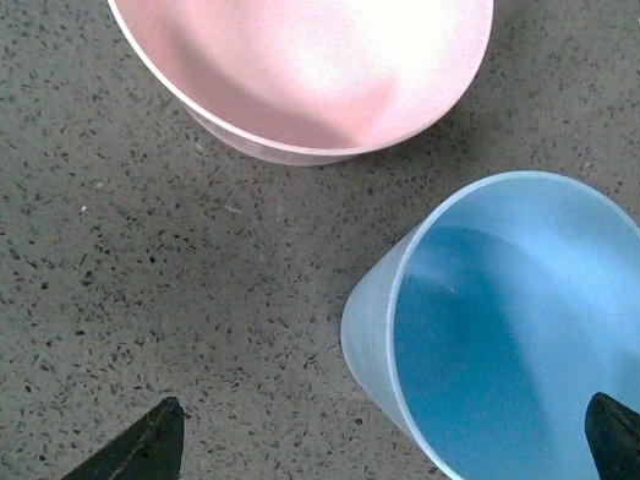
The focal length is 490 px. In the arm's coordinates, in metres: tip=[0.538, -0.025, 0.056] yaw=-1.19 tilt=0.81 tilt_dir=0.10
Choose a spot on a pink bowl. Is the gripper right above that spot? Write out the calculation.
Pink bowl: pixel (307, 67)
Going straight down, the gripper lands at: (381, 408)
Error right in the image ≈ -0.006 m
Error up in the image ≈ 0.127 m
Image right, in the arm's axes = (cos(yaw), sin(yaw)) = (cos(-1.19), sin(-1.19)) = (0.372, -0.928)
Image up, in the arm's axes = (-sin(yaw), cos(yaw)) = (0.928, 0.372)
Move = error right · image right + error up · image up = -0.006 · (0.372, -0.928) + 0.127 · (0.928, 0.372) = (0.116, 0.053) m
Target = tip + move = (0.538, -0.025) + (0.116, 0.053) = (0.654, 0.028) m
Length of the move = √(0.116² + 0.053²) = 0.128 m
Lined up (within 0.02 m)? 0.128 ≥ 0.02, so no
